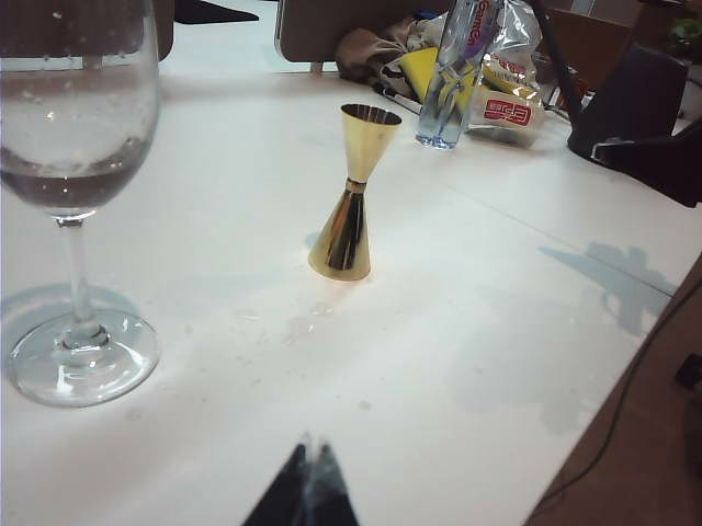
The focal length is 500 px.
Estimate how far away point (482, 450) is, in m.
0.273
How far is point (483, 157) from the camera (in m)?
0.706
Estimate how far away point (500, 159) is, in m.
0.712
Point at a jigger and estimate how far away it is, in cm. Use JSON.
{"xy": [351, 194], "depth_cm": 37.4}
